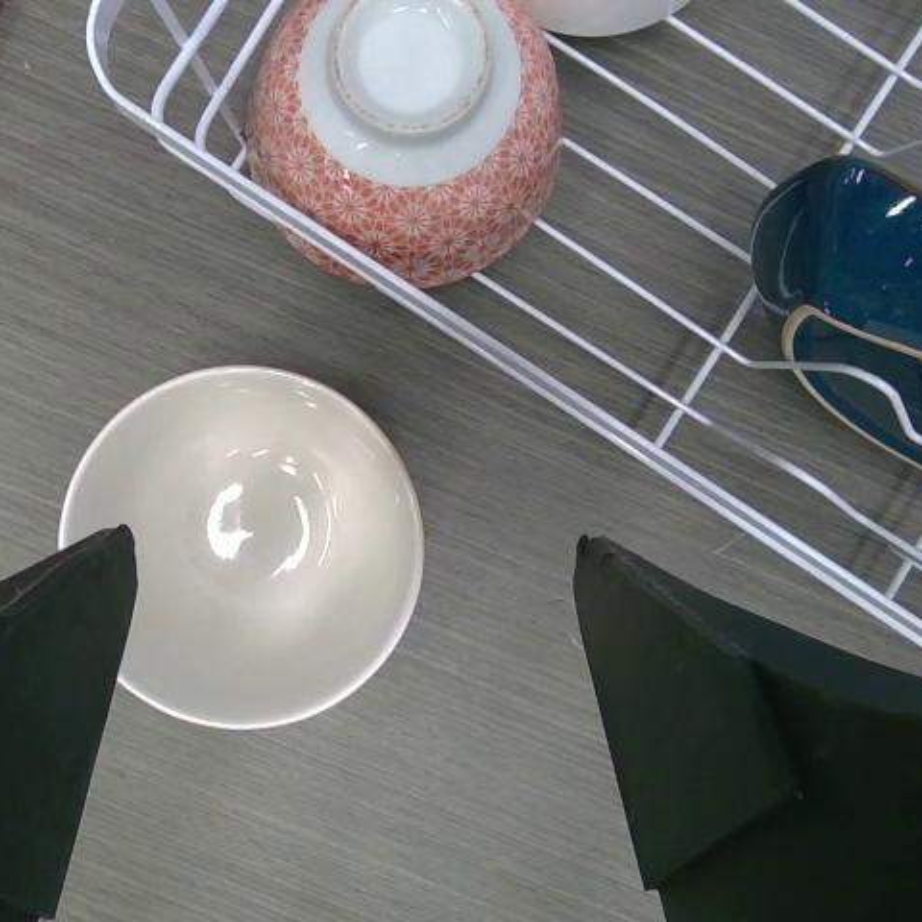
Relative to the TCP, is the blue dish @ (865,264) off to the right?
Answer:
yes
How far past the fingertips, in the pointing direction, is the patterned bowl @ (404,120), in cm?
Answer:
approximately 14 centimeters
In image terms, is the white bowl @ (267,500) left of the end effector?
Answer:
yes
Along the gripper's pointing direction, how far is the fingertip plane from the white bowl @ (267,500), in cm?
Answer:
approximately 9 centimeters
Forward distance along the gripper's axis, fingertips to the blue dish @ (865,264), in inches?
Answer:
approximately 3 inches
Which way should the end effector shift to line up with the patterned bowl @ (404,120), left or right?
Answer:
right
